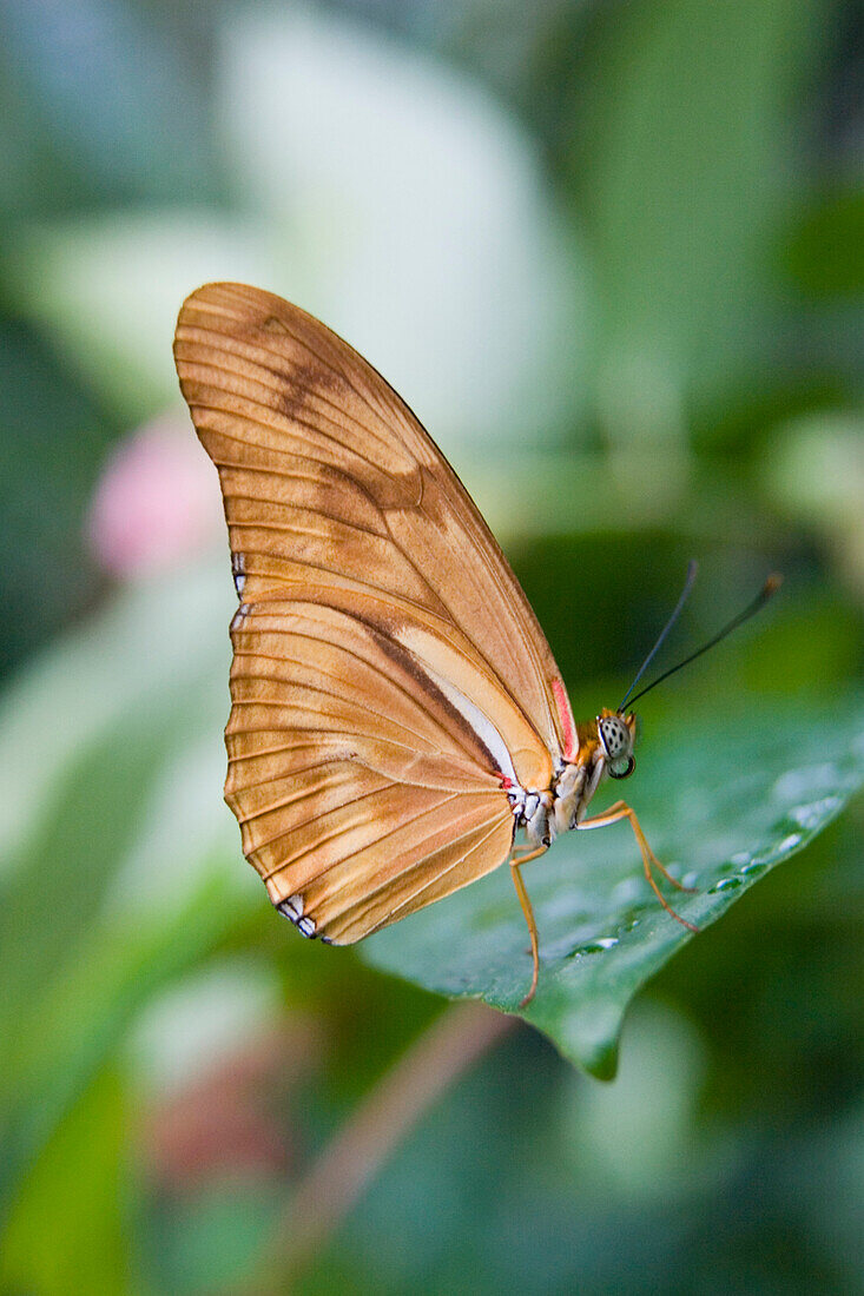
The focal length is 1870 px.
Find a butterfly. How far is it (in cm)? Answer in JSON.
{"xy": [376, 642], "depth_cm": 13.1}
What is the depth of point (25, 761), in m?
0.166
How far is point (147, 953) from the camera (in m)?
0.130
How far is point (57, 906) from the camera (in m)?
0.159
